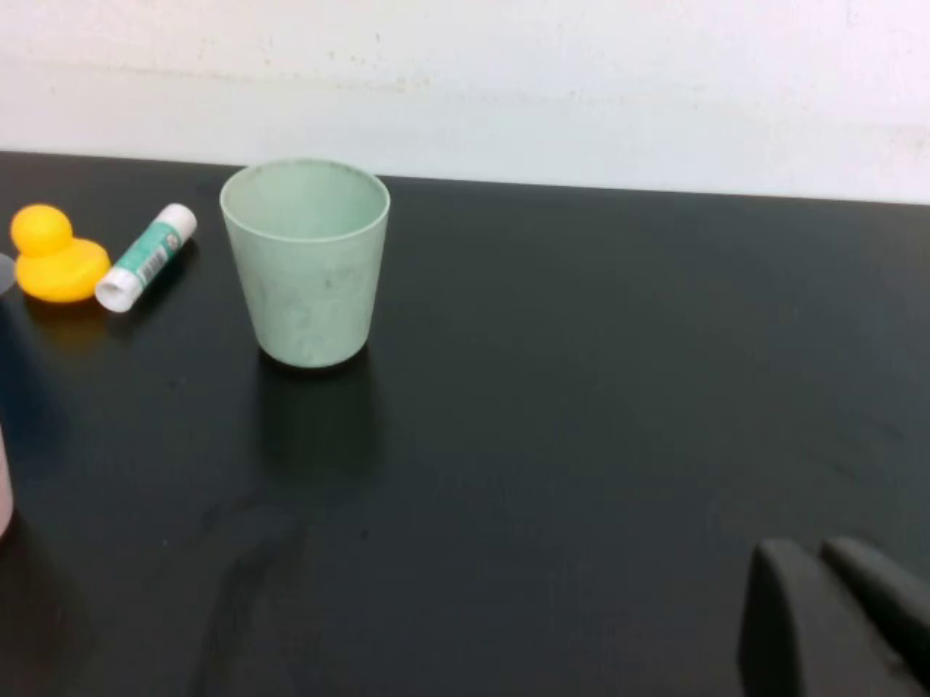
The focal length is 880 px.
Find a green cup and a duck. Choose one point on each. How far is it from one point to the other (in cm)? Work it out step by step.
Green cup: at (305, 218), depth ≈ 52.7 cm
Duck: at (60, 267), depth ≈ 53.9 cm
Gap across the image ≈ 15.4 cm
Depth gap = 53.9 - 52.7 = 1.2 cm
Distance = √(gap across the image² + depth gap²) = √(15.4² + 1.2²) = 15.4 cm
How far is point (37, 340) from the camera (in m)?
0.513
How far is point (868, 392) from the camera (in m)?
0.540
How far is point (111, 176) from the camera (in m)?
0.681
